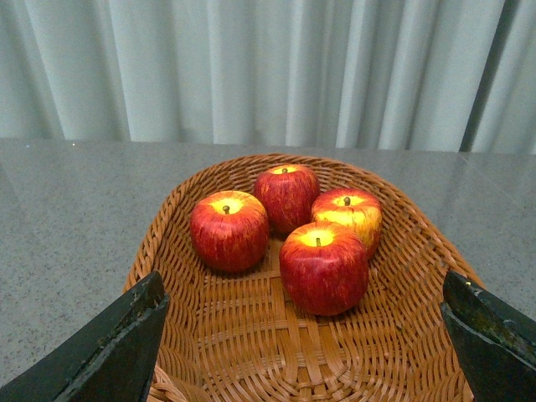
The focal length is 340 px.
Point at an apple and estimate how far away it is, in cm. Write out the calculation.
Pixel: (322, 265)
Edge pixels: (321, 222), (327, 315)
Apparent size = sqrt((327 - 321)**2 + (315 - 222)**2) = 93 px
Real size ~ 7.2 cm
Distance = focal length * real size / apparent size = 340 * 7.2 / 93 = 26.3 cm
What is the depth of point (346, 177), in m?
0.390
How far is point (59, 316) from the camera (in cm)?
27.9
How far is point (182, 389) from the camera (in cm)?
17.5
